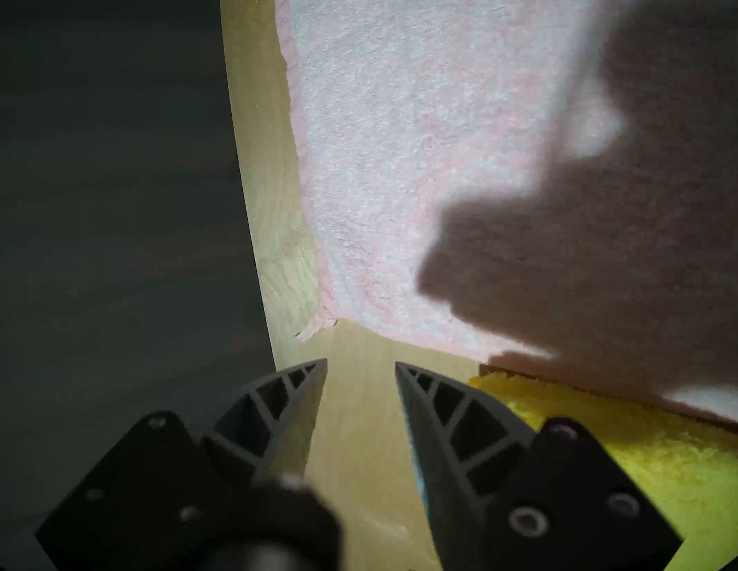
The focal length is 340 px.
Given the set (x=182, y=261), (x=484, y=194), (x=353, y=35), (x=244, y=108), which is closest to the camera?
(x=484, y=194)

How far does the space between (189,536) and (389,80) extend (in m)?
0.17

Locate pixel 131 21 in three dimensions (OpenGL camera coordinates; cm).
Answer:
(-48.8, 54.2, -53.8)

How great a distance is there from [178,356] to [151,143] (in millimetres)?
488

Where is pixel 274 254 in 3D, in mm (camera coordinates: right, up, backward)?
(-76, 25, -267)

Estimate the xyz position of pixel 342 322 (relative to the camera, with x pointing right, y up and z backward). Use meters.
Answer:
(-0.018, -0.025, -0.224)

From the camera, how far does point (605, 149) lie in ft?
0.30

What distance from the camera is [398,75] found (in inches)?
5.34

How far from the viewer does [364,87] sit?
15.0cm

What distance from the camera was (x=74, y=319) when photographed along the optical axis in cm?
59.3

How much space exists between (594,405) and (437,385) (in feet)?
0.20

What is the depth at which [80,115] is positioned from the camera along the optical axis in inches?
20.77

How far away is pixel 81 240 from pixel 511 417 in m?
0.79

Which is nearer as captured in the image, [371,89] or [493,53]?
[493,53]

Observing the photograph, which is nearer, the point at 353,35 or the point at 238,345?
the point at 353,35

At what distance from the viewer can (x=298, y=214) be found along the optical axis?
22.7 cm

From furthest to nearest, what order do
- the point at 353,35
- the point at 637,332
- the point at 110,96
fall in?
the point at 110,96, the point at 353,35, the point at 637,332

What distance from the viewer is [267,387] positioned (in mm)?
99

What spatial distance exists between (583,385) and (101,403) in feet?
2.89

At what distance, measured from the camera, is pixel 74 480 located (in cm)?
61.3

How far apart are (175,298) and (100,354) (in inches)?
7.83

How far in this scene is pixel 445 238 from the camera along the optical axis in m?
0.14

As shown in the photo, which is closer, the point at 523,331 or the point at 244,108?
the point at 523,331
